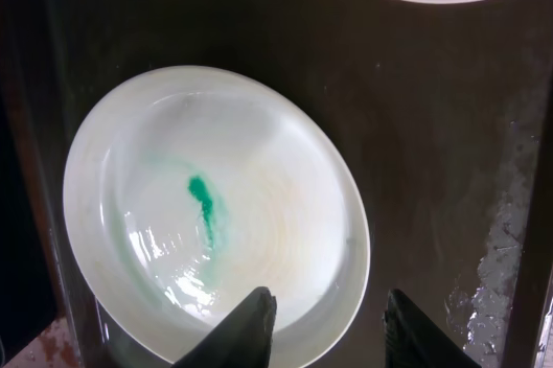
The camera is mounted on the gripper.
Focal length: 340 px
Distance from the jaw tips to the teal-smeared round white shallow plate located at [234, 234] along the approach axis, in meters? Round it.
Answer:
That'd be 0.10 meters.
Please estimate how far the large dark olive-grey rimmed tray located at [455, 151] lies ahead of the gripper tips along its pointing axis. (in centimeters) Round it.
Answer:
9 centimeters more.
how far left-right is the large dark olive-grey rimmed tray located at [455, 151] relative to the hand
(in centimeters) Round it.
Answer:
Looks like 7 centimeters right.
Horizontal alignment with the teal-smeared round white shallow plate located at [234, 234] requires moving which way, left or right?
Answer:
left
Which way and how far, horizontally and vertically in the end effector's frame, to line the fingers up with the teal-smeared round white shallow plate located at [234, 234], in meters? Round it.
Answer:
You'd move 0.06 meters left and 0.04 meters down.
